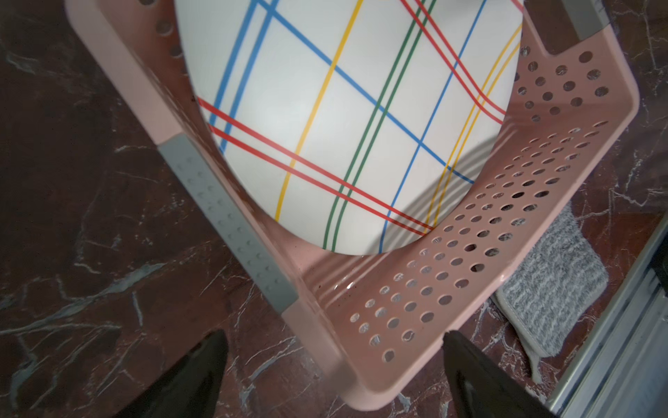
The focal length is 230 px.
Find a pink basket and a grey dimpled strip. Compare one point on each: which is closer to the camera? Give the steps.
Pink basket: pixel (370, 312), depth ≈ 16.9 cm
Grey dimpled strip: pixel (182, 155), depth ≈ 9.4 cm
Comparison: 9.4 < 16.9
Answer: grey dimpled strip
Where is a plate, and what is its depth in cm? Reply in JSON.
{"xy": [353, 132], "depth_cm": 15.4}
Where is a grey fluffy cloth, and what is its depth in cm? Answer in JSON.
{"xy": [557, 282], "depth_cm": 23.7}
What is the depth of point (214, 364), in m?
0.09
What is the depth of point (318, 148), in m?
0.15
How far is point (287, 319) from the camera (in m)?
0.10
